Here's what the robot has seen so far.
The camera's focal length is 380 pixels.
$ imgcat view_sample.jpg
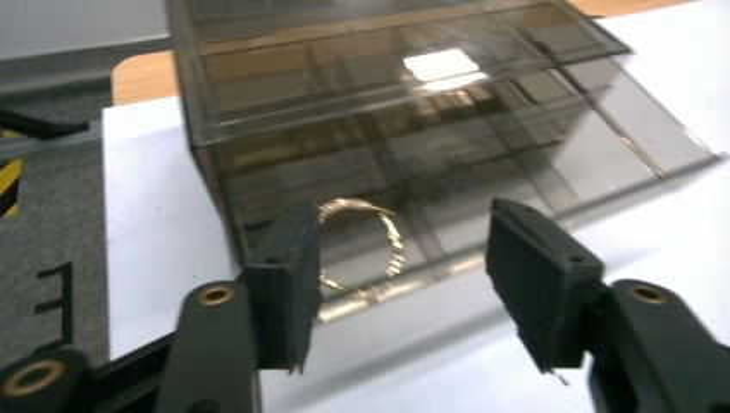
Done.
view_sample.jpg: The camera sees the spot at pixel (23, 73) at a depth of 120.6cm.
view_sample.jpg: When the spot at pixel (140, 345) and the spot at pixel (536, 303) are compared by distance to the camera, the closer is the spot at pixel (536, 303).
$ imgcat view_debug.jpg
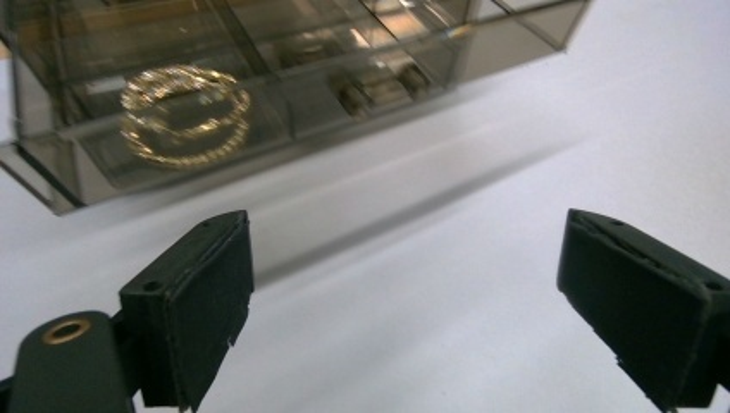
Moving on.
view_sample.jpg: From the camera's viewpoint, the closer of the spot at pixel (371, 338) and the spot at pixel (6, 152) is the spot at pixel (371, 338).
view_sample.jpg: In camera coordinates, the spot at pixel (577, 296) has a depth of 7.1cm.
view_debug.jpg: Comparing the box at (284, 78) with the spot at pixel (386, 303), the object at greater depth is the spot at pixel (386, 303).
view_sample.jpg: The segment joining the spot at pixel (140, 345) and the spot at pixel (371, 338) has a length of 12.5cm.
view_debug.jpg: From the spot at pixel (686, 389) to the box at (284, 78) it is 12.1cm.
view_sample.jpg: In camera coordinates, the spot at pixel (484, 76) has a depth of 18.6cm.
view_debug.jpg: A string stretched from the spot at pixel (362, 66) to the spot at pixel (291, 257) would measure 10.1cm.
